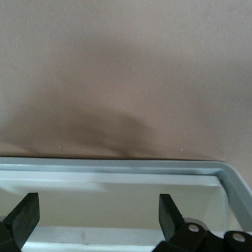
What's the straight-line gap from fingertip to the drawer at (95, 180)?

2.8 cm

